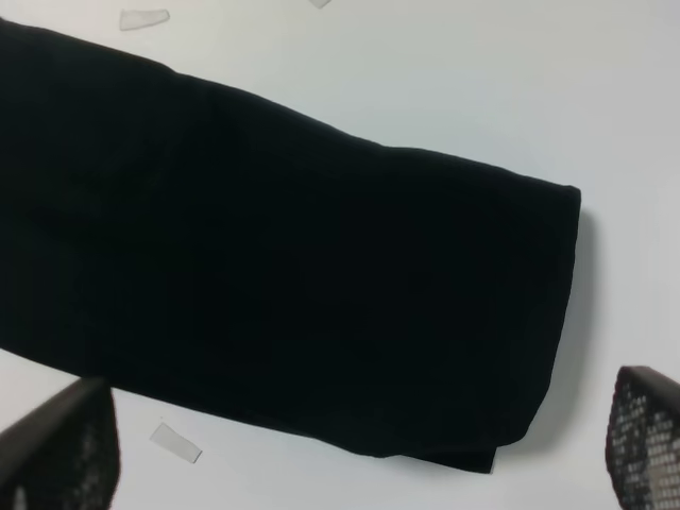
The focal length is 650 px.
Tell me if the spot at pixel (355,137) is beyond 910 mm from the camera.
No.
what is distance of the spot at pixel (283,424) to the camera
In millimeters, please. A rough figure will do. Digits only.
354
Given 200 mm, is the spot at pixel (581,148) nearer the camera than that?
No.
